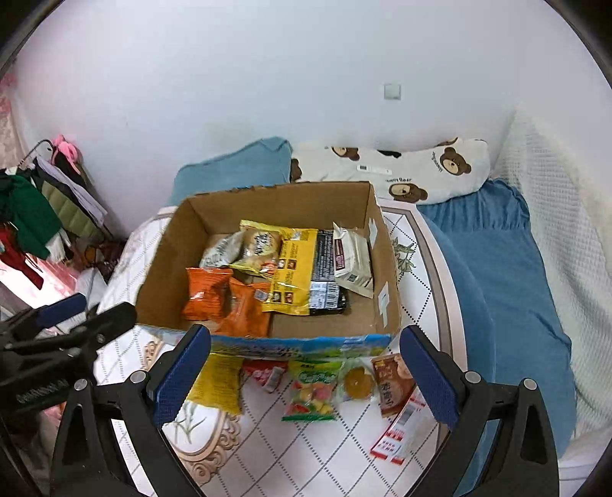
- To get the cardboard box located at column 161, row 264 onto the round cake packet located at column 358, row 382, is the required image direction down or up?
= down
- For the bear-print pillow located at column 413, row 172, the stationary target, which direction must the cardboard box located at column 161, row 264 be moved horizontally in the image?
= right
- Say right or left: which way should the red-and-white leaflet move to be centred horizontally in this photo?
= left
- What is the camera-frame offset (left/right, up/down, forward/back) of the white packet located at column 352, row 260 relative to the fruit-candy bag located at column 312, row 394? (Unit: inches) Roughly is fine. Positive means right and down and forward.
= (+2, -7, +2)
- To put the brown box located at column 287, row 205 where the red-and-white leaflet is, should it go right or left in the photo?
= right
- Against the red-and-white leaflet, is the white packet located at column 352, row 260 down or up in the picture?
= up
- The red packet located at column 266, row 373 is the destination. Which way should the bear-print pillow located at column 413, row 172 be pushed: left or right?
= left
